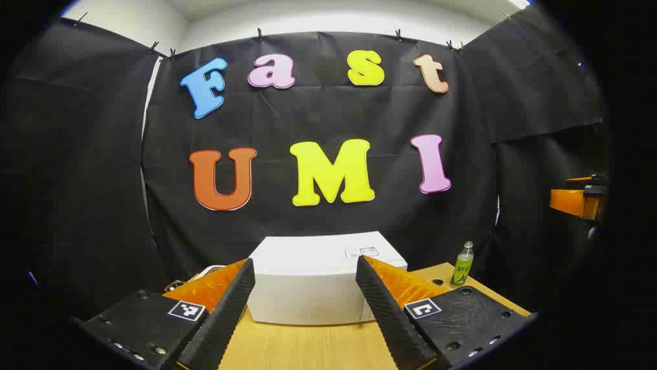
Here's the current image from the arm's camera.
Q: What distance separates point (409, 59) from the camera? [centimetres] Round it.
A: 88 centimetres
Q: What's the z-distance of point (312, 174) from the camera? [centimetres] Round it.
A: 85 centimetres
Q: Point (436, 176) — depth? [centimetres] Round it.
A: 86 centimetres
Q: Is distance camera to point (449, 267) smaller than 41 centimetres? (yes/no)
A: No
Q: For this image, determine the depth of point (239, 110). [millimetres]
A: 796 millimetres
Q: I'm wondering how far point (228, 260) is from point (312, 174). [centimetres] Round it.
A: 58 centimetres
